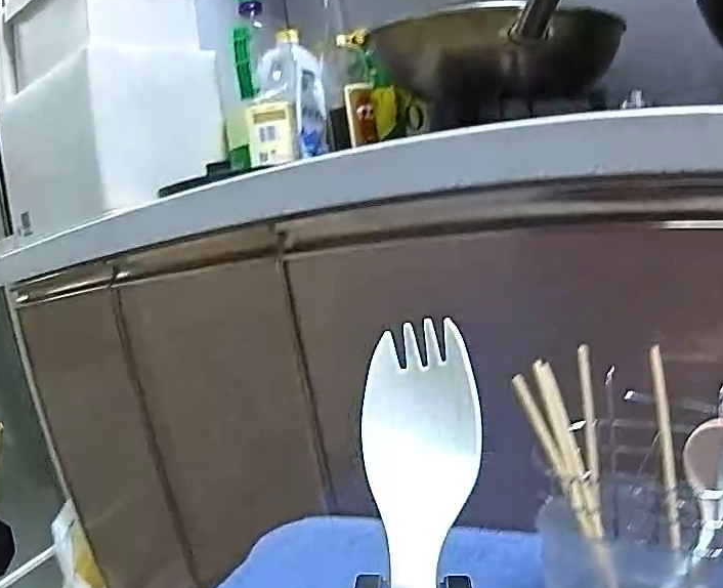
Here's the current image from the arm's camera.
Q: How far away does pixel [206, 231] sit from the point where this was shot? Use inches. Roughly is fine. Answer in JSON.
A: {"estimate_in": 24}
Q: Tell me the distance from the viewpoint to pixel [339, 520]. Use inches. Roughly is fine. Answer in JSON.
A: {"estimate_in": 23}
Q: Give me the range from the camera to the smooth white plastic spork. Use inches. Roughly is fine. Answer in JSON.
A: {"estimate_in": 6}
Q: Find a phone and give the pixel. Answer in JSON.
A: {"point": null}
